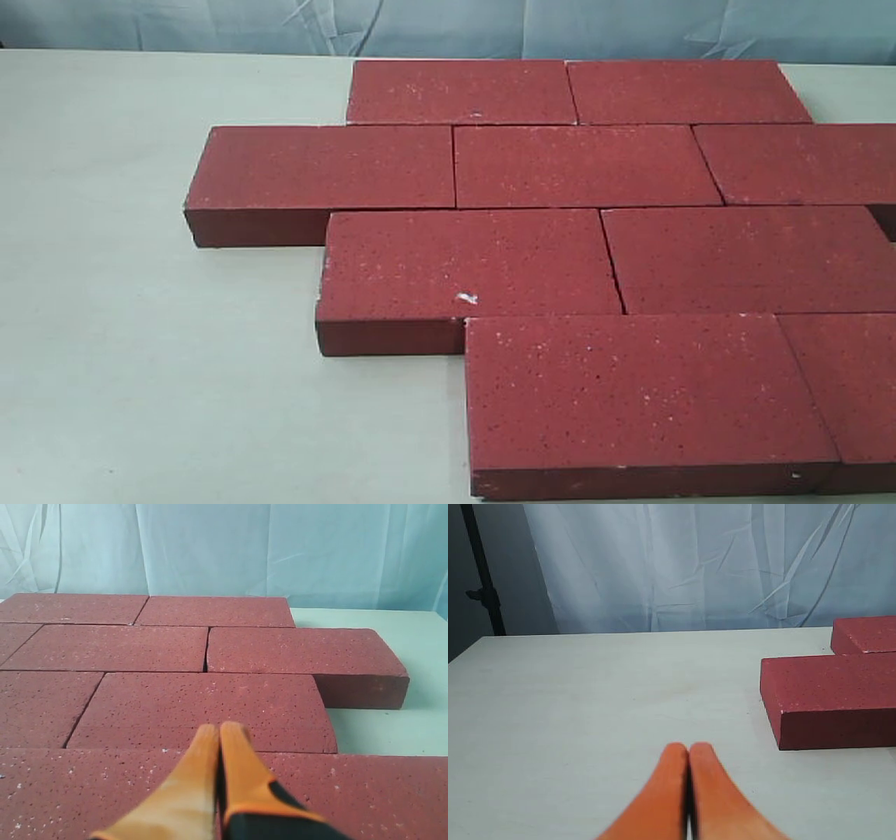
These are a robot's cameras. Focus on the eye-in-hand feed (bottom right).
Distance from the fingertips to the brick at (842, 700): 31.3cm.
